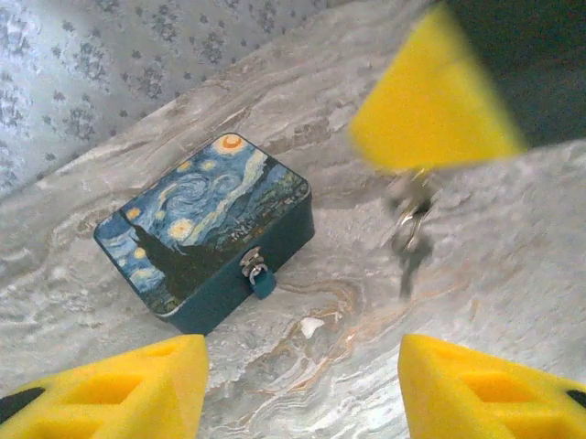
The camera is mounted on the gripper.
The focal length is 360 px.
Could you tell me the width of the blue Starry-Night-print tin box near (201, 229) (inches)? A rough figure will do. 7 in.
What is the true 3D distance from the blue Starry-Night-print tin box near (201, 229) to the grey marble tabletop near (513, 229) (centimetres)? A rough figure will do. 31 cm.
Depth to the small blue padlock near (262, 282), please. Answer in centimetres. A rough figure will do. 34 cm.
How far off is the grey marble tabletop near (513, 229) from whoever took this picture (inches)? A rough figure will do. 14 in.
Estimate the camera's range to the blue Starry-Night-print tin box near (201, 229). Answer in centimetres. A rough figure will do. 32 cm.
